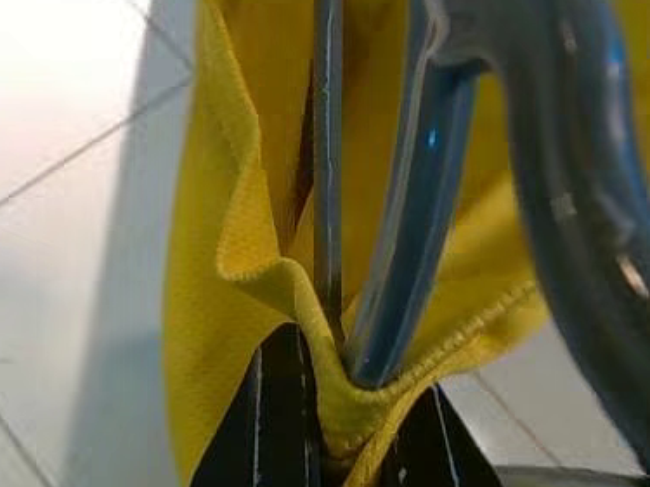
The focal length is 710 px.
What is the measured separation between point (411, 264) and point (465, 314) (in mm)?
13

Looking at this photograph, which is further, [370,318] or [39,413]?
[39,413]

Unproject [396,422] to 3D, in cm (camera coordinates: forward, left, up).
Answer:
(7.5, -0.7, -1.9)

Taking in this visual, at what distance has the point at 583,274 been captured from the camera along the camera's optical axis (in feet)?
0.192

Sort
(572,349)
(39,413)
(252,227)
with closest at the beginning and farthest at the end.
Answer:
1. (572,349)
2. (252,227)
3. (39,413)

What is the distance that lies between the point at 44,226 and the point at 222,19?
0.867m

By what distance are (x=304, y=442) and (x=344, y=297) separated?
3.6 centimetres

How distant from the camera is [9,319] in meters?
0.874

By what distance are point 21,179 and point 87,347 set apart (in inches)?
10.47

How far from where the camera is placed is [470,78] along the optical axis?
0.062 metres

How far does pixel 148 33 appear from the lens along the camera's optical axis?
1.039 meters

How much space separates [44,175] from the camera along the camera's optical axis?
0.952 meters

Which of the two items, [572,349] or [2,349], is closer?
[572,349]

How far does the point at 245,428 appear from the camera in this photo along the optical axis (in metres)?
0.074

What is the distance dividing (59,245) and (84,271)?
0.165 feet

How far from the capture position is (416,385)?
73mm

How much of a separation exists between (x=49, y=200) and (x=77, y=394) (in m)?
0.267

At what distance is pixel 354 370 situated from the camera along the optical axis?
73 millimetres

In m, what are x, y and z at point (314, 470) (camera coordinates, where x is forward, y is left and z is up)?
(0.070, 0.001, -0.023)

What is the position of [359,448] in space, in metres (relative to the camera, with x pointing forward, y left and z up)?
(0.076, -0.004, -0.022)

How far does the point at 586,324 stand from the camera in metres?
0.059

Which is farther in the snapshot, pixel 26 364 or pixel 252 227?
pixel 26 364

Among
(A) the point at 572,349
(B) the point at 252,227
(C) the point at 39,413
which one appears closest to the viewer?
(A) the point at 572,349
